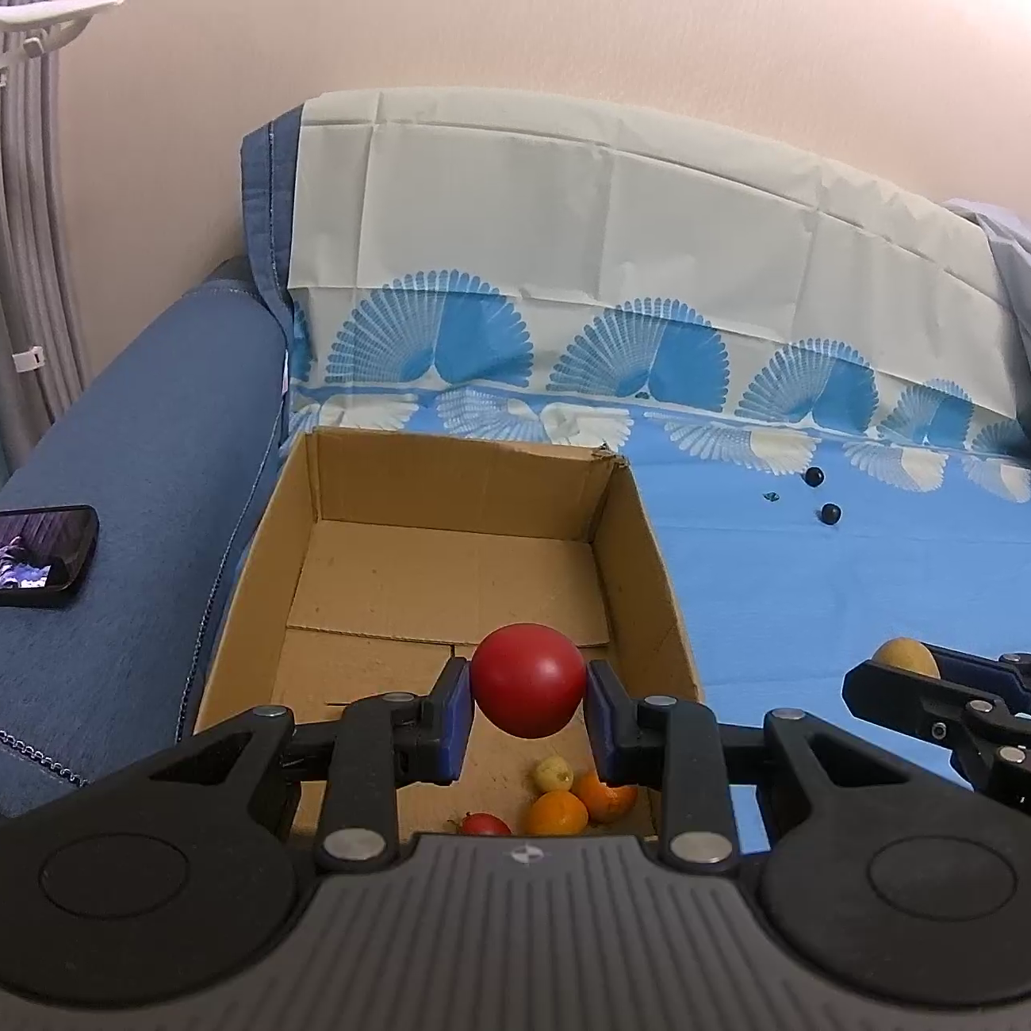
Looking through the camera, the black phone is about 26.1 cm away.
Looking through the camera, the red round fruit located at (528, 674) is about 13.7 cm away.
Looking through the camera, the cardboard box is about 52.3 cm away.
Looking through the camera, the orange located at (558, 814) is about 32.9 cm away.
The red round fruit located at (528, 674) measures 2.9 cm across.
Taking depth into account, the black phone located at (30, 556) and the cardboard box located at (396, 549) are 31.9 cm apart.
